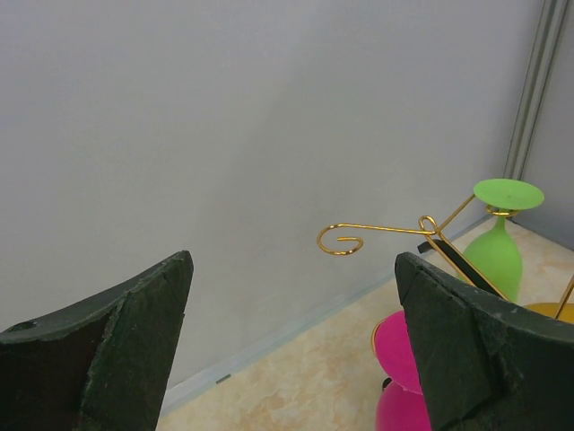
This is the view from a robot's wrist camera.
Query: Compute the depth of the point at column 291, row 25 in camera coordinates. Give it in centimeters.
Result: around 40.9 cm
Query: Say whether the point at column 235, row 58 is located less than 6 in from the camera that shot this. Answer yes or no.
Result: no
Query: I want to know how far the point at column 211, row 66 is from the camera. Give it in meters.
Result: around 0.385 m
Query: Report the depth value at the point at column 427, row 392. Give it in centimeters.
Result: around 11.4 cm
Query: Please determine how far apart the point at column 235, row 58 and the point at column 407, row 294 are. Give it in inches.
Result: around 13.8 in
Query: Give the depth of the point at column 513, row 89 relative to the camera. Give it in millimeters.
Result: around 679 mm
